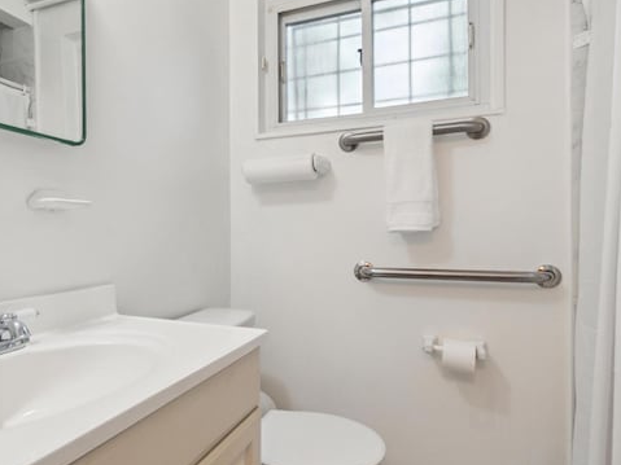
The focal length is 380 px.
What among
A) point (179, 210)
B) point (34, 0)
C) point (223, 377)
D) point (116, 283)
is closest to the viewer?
point (223, 377)

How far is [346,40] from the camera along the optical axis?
66.2 inches

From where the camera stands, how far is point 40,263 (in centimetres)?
83

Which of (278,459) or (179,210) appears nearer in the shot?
(278,459)

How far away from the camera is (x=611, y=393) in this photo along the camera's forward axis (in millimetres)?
852

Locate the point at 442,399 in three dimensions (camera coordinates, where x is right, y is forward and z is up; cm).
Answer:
(48, 140, -61)

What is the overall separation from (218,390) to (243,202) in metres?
1.08

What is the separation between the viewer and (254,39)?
169cm

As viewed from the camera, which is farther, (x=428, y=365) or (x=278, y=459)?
(x=428, y=365)

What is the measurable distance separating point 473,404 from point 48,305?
137 cm

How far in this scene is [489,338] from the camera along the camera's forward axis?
136 cm

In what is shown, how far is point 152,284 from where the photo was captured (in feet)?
3.91

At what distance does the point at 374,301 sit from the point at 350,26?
3.79 feet

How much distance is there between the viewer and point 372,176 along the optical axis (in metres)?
1.49

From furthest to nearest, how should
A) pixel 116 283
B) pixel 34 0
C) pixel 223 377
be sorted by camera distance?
pixel 116 283, pixel 34 0, pixel 223 377

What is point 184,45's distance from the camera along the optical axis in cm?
141

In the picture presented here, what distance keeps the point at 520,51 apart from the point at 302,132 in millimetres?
792

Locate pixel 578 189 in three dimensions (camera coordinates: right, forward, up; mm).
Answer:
(786, 1197, 123)

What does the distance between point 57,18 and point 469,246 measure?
1386mm

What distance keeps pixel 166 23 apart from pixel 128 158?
53cm

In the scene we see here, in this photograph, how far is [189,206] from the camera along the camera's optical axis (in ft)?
4.60

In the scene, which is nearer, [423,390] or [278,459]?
[278,459]

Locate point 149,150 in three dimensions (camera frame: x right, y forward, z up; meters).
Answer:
(-0.52, 1.21, 0.26)
